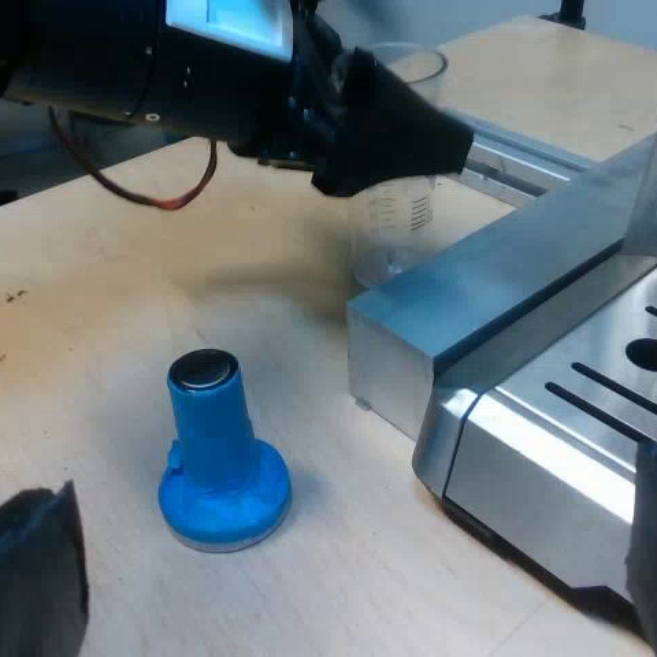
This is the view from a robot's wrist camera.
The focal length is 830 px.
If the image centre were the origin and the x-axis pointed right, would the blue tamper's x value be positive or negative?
negative
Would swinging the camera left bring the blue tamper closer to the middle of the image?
yes
